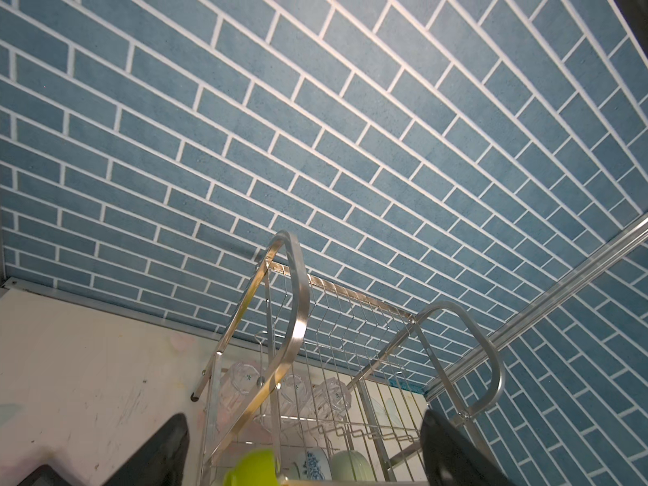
how far away is the dish rack seen at 301,303 from the camera in this shot
Answer: Around 23.6 centimetres.
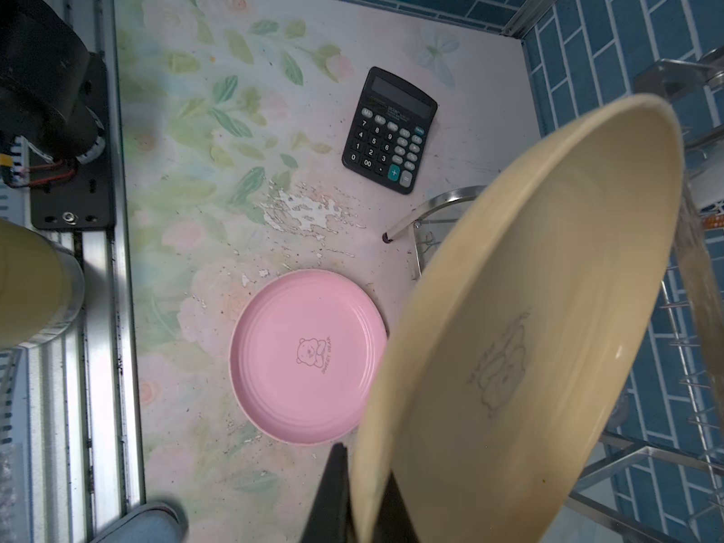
how far away is the pink plate seen at 308,358 from the camera in this shot
Answer: Around 38.8 centimetres.
